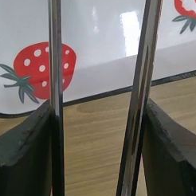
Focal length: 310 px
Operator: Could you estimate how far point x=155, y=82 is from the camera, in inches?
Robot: 9 inches
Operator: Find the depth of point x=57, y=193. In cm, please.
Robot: 13 centimeters
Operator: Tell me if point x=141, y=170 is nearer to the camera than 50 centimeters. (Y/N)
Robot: Y
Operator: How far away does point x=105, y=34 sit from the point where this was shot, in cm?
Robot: 23 centimeters
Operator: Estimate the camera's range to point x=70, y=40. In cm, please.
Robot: 23 centimeters
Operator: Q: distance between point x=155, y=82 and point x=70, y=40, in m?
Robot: 0.07 meters
